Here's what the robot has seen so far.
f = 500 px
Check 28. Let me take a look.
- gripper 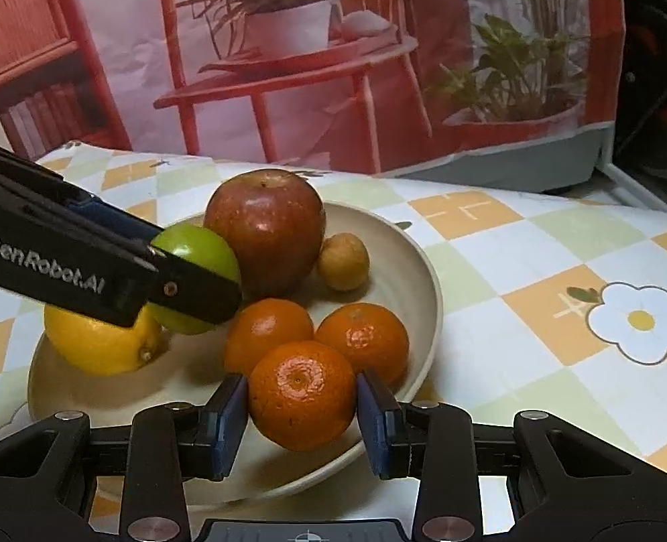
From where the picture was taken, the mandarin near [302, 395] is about one hundred thirty-two millimetres away.
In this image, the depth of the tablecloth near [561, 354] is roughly two hundred one millimetres.
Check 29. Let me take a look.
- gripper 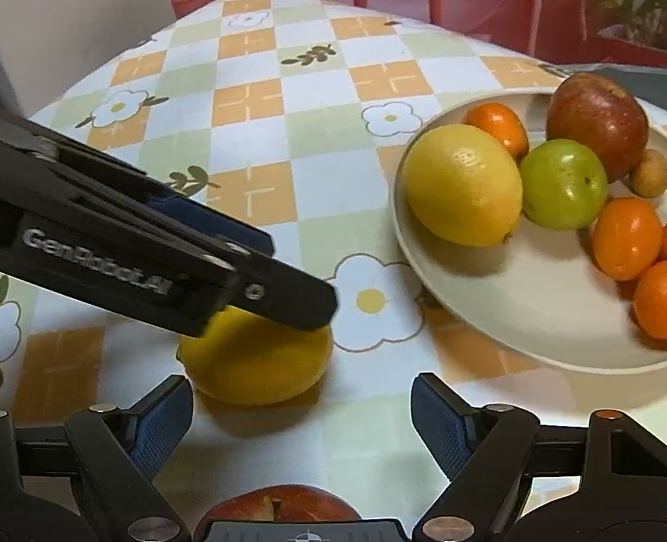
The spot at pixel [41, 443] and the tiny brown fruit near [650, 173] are two hundred ninety-seven millimetres apart.
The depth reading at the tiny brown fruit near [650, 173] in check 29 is two hundred thirty-nine millimetres.
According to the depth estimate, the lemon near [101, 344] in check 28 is one hundred ninety-seven millimetres from the camera.
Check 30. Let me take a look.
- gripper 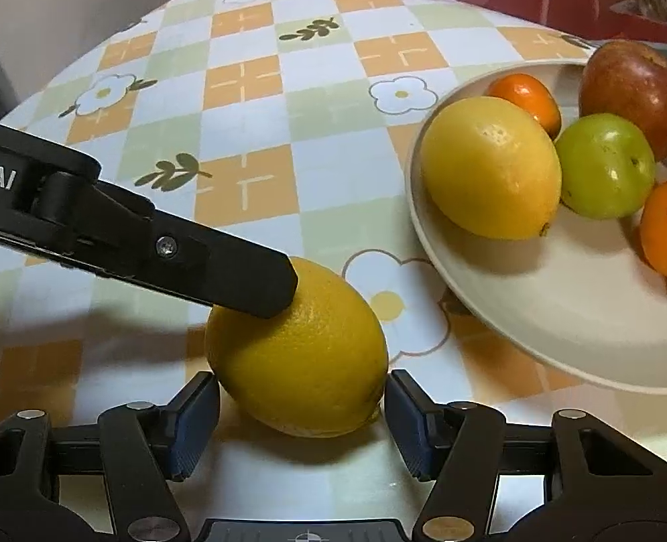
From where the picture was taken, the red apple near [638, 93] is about one hundred eighty-five millimetres away.
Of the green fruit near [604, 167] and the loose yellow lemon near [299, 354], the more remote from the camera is the green fruit.
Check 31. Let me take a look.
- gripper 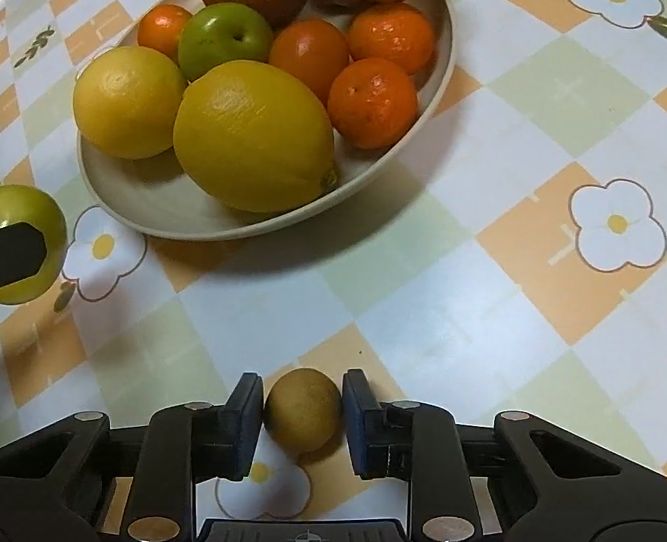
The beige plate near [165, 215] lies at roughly two hundred fourteen millimetres from the camera.
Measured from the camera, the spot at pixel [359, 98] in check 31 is one hundred eighty-two millimetres away.
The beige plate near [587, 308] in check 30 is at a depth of one hundred eighty-four millimetres.
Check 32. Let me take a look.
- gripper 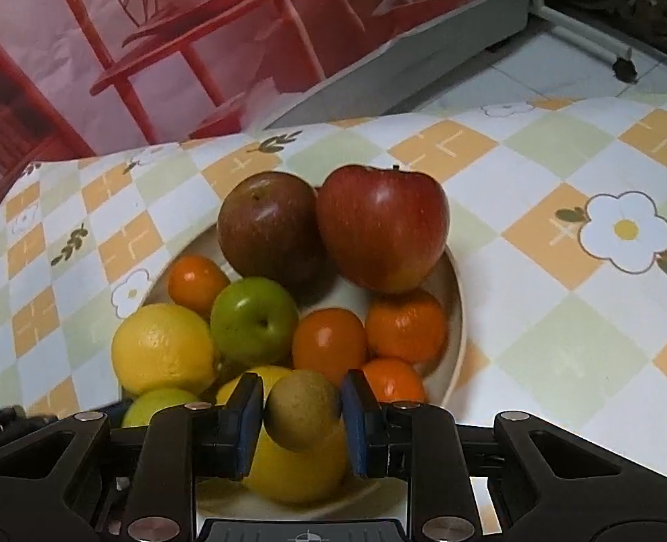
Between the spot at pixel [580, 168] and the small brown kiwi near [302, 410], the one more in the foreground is the small brown kiwi near [302, 410].
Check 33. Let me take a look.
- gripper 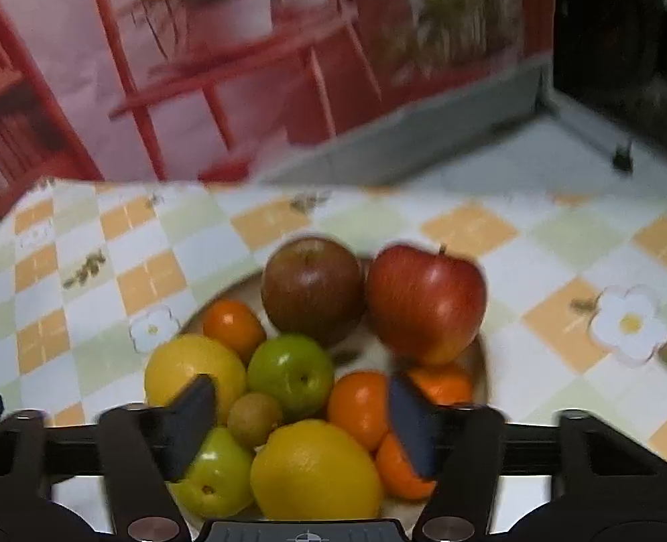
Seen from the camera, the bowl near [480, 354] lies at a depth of two hundred fifty-one millimetres.
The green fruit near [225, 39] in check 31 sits two hundred millimetres from the camera.
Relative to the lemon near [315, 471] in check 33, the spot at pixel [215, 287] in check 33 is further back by one hundred sixty-five millimetres.
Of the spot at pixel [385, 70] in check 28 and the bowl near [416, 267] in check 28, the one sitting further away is the spot at pixel [385, 70] in check 28.
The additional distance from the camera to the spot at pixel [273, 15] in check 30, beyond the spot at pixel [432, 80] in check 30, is ninety-one millimetres.
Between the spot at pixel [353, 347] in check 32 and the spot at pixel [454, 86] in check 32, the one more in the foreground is the spot at pixel [353, 347] in check 32.
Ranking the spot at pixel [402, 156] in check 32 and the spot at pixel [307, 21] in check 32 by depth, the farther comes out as the spot at pixel [307, 21] in check 32.
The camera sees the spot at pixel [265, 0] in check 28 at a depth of seven hundred eight millimetres.
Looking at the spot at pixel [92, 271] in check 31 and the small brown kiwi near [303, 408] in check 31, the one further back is the spot at pixel [92, 271] in check 31.
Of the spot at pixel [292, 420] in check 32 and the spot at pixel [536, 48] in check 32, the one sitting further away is the spot at pixel [536, 48] in check 32.
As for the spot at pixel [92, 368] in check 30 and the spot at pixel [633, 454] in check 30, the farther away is the spot at pixel [92, 368] in check 30.
